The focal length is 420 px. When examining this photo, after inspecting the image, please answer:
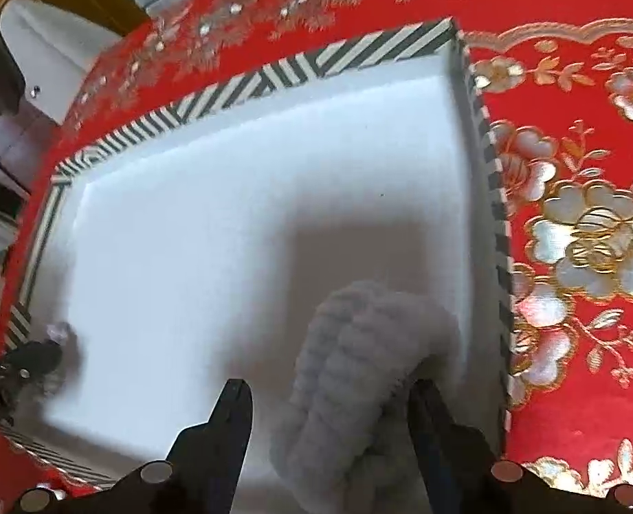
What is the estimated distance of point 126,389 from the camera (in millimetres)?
223

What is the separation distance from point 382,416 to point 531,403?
2.35 inches

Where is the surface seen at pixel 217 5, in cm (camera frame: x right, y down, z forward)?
(-10.4, -26.6, 38.3)

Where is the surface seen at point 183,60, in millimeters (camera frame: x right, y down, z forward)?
(-126, -188, 358)

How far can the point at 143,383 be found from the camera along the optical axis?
0.219 m

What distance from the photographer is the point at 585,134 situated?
0.537 feet

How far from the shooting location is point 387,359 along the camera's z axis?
0.402ft

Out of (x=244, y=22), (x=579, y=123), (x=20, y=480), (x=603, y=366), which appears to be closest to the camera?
(x=603, y=366)

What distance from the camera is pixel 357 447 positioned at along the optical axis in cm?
12.2

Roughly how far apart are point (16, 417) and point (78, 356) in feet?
0.275

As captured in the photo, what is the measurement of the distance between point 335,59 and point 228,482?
0.202m

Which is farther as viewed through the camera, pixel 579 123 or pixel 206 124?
pixel 206 124

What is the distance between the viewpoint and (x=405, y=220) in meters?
0.185

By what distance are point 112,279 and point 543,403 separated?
0.263 m

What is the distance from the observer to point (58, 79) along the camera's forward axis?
0.678 metres

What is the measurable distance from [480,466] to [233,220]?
188 millimetres

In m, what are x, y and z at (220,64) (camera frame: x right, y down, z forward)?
(-0.079, -0.160, 0.320)

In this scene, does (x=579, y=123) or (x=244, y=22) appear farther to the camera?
(x=244, y=22)

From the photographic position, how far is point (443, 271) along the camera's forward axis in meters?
0.168

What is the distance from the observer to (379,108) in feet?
0.711

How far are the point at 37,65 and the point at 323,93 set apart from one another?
74.9cm

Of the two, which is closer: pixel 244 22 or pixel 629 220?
pixel 629 220

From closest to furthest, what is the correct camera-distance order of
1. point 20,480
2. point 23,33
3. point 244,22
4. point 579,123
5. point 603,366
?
point 603,366 < point 579,123 < point 20,480 < point 244,22 < point 23,33
